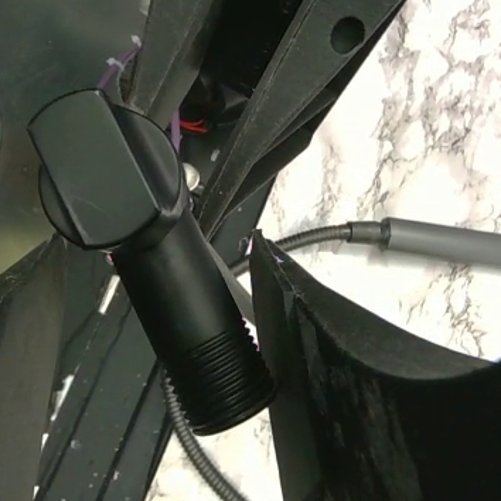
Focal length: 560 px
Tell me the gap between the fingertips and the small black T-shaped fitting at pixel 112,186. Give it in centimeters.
The distance separating the small black T-shaped fitting at pixel 112,186 from the fingertips is 6.9 cm.
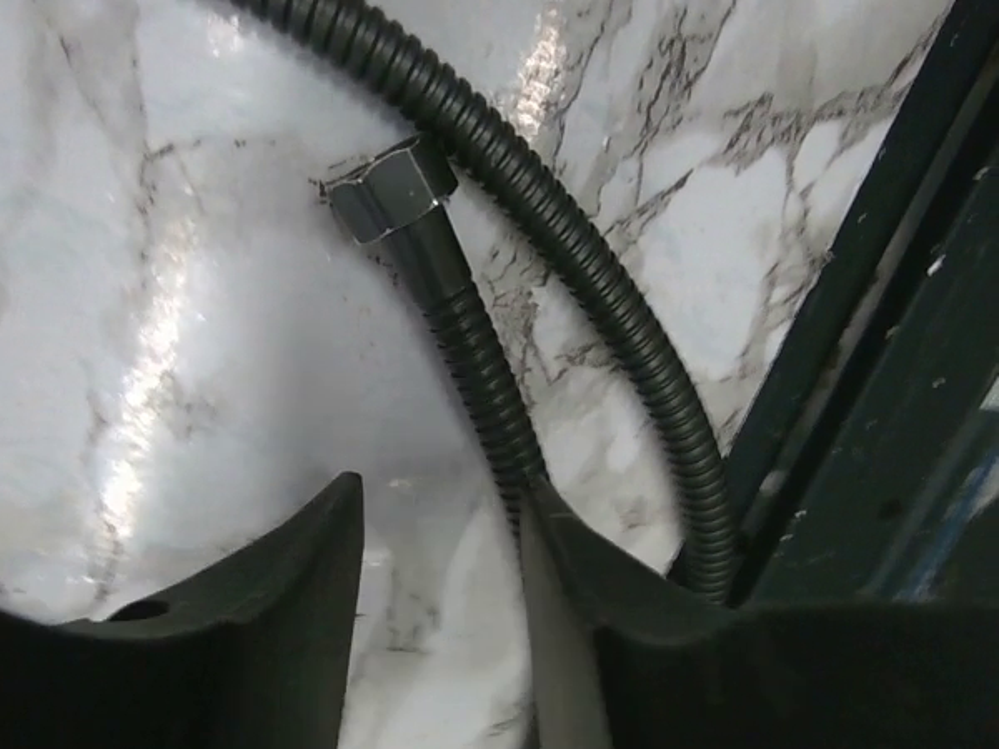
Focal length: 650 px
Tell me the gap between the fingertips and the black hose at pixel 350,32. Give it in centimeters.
The distance separating the black hose at pixel 350,32 from the fingertips is 9.5 cm.
